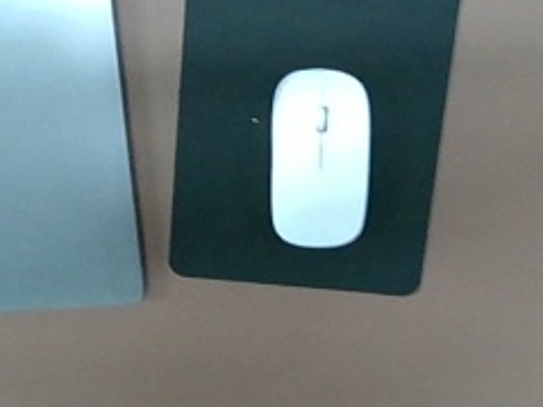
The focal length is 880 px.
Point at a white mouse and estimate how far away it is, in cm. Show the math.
Pixel: (323, 108)
Opposite edges: (320, 69), (320, 246)
Size in pixels = 246 - 69 = 177 px
Real size ≈ 11.0 cm
Distance = focal length · real size / size in pixels = 880 · 11.0 / 177 = 54.7 cm
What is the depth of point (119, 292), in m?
0.561
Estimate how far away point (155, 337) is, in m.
0.579
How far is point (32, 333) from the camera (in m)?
0.579
